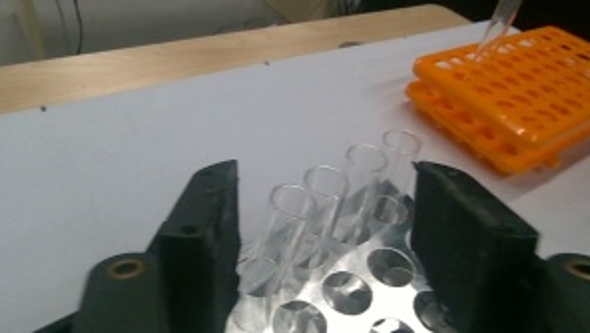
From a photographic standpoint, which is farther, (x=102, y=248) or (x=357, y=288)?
(x=102, y=248)

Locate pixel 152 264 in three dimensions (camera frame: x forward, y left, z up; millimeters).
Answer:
(72, 24, -17)

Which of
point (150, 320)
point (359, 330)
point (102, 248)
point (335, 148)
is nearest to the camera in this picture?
point (150, 320)

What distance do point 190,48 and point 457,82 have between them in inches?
10.57

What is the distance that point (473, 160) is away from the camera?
14.30 inches

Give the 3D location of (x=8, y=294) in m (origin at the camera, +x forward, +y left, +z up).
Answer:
(0.204, 0.141, -0.063)

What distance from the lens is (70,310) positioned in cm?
20.5

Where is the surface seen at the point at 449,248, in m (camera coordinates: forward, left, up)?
(0.089, -0.032, -0.017)

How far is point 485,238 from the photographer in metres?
0.076

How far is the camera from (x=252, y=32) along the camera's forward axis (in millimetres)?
511

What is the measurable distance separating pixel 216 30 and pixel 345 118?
5.593 feet

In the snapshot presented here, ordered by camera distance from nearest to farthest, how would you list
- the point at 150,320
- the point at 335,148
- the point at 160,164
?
the point at 150,320
the point at 160,164
the point at 335,148

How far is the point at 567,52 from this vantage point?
0.452 meters

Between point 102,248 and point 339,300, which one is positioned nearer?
point 339,300

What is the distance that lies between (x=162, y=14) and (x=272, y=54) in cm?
169.3

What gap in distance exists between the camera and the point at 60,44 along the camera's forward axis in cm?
147.6

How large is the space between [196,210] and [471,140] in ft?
1.039

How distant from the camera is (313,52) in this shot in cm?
50.1

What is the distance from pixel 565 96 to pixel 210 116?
0.971 ft

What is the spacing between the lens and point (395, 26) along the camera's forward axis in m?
0.599

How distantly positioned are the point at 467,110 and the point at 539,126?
52 millimetres

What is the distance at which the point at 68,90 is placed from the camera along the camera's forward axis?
0.367 meters
